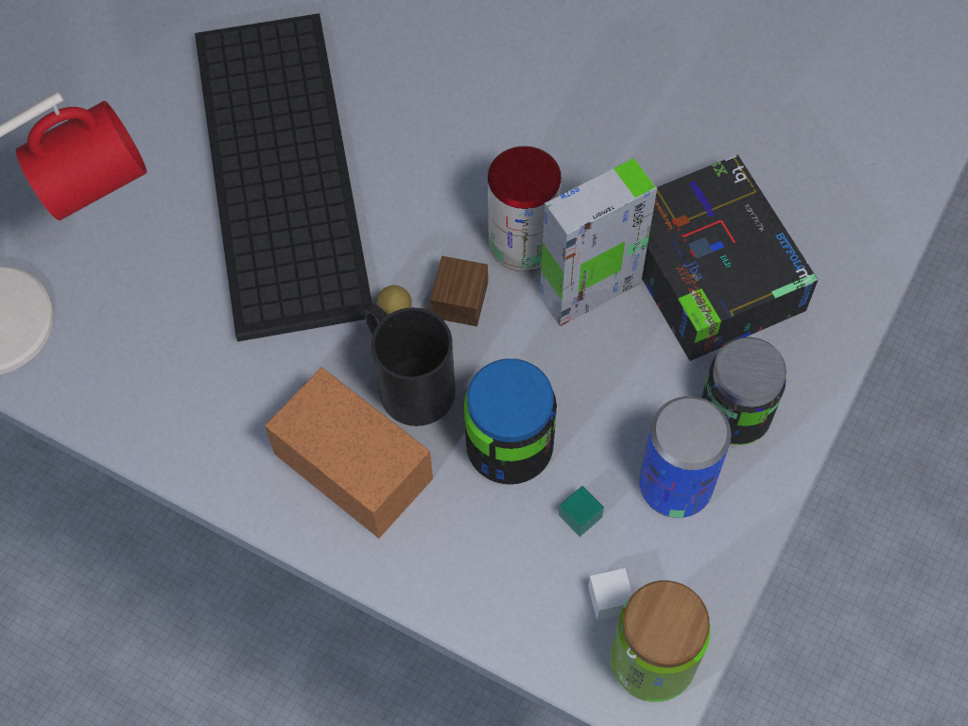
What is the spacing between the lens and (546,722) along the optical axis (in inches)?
80.14

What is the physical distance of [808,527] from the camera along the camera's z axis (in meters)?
2.153

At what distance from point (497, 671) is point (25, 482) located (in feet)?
3.740

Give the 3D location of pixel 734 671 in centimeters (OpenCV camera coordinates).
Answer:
(34.0, 42.0, 206.3)

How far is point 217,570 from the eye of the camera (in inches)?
83.99

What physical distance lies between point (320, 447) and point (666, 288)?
1.140 feet

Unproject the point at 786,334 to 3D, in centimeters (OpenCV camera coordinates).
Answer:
(28.3, -2.7, 141.6)

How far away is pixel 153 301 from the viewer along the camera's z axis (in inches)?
56.64

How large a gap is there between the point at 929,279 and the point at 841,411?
1.025 metres

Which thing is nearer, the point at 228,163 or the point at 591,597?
the point at 591,597

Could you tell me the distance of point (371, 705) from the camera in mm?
2048

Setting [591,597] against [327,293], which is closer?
[591,597]

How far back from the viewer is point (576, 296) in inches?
54.49

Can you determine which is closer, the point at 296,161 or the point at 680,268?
the point at 680,268

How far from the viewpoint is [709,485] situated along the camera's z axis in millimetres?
1281

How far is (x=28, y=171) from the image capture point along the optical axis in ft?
4.124

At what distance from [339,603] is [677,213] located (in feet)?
3.059
